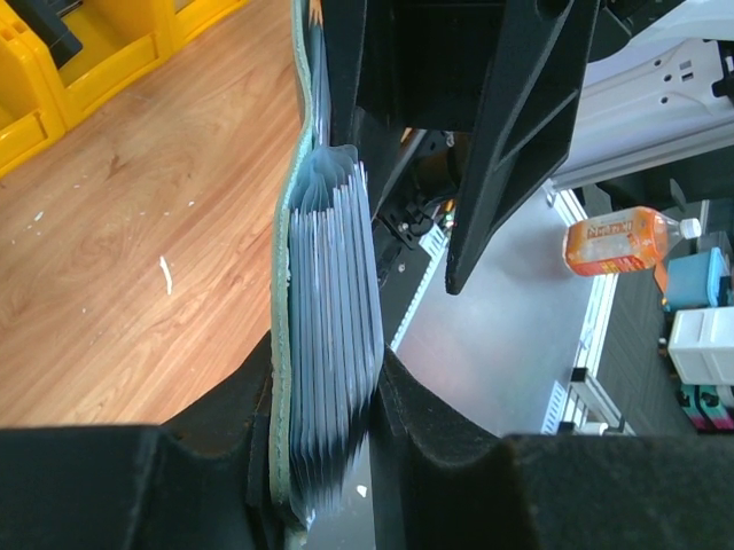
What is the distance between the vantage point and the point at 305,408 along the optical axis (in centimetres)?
10.0

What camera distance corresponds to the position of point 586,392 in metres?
0.890

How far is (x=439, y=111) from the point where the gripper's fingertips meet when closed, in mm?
103

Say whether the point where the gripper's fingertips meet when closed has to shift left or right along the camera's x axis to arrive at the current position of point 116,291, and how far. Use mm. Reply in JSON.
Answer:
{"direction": "left", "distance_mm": 194}

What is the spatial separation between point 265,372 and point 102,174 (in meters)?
0.365

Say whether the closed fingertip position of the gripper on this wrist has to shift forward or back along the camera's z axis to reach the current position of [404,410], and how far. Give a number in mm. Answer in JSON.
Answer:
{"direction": "back", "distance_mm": 61}

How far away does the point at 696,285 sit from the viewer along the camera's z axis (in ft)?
12.841

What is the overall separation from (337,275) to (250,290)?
0.385 m

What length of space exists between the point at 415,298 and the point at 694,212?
15.596 feet

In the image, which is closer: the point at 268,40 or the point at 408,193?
the point at 268,40

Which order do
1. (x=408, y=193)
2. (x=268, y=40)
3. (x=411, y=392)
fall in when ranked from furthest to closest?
(x=408, y=193), (x=268, y=40), (x=411, y=392)

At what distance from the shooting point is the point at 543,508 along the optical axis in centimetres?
3.4

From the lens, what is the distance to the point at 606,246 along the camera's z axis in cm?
87.5

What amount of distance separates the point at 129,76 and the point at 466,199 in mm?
362

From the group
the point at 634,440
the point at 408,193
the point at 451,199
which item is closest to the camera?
the point at 634,440

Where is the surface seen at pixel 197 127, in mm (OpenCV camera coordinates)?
(-161, -140, 461)

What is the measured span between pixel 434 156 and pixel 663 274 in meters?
4.053

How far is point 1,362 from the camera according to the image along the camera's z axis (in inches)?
12.98

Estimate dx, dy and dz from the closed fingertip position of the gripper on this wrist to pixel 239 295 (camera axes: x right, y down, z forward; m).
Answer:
(-0.112, -0.001, 0.318)

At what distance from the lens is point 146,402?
15.49 inches

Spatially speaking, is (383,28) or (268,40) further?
(268,40)

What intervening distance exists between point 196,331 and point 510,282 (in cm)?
53.0

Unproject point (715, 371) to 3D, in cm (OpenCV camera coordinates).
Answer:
(243.7, 68.1, 359.7)

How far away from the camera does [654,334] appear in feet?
12.025

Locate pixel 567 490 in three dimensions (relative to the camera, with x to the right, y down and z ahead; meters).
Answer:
(0.013, 0.014, 0.033)

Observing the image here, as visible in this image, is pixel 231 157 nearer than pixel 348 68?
No

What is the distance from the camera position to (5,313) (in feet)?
1.100
